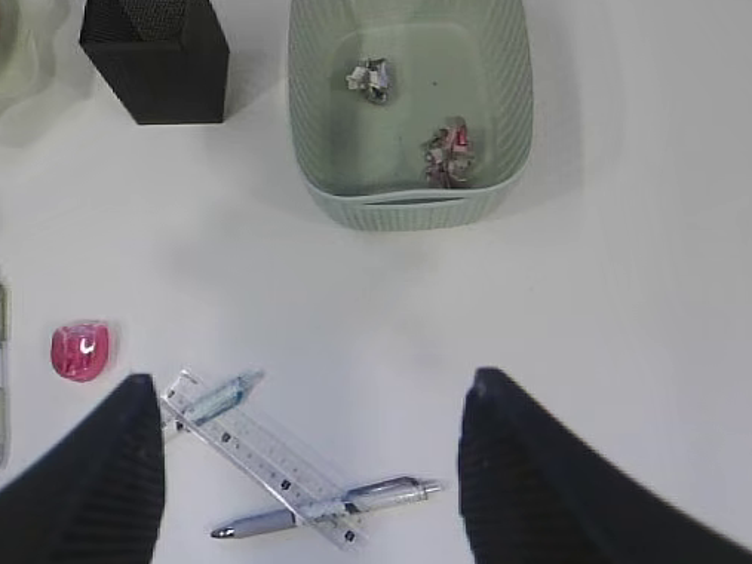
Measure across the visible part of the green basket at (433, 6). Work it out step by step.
Physical span ≈ 16.1 cm
Edge pixels: (288, 71), (530, 71)
Apparent span = 530 − 288 = 242 px
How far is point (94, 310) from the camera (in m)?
0.535
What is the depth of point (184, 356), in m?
0.513
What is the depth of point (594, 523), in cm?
7.5
